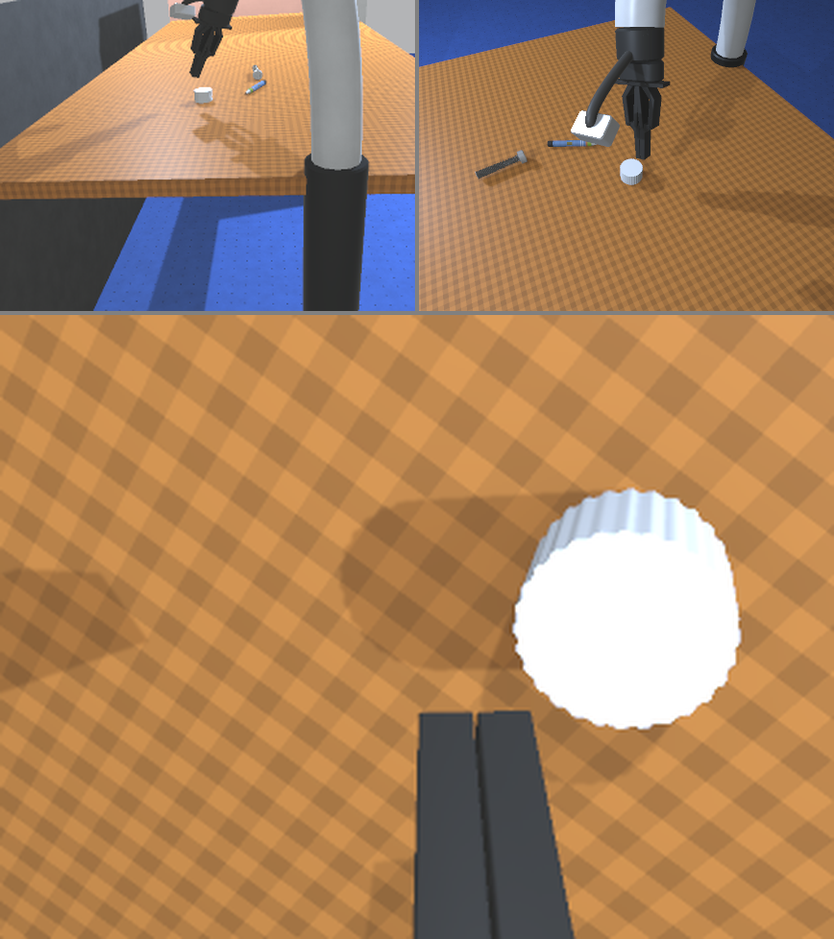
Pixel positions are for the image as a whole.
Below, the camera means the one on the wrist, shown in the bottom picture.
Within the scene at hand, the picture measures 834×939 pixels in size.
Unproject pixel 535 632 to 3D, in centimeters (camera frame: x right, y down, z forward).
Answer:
(2.2, 0.1, 16.9)

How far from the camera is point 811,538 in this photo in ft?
0.570

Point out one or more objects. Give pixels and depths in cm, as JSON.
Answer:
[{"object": "cap", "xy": [627, 610], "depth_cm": 16.2}]

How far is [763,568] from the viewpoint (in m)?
0.178

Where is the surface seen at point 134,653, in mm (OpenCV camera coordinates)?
(-73, 7, 228)

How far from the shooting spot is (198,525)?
0.679ft

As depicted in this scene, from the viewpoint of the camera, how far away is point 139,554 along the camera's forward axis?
214mm

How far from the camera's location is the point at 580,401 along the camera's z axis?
173mm

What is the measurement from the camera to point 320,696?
0.219 metres

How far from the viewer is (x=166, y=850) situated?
0.837 ft

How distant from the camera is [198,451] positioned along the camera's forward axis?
0.199 meters
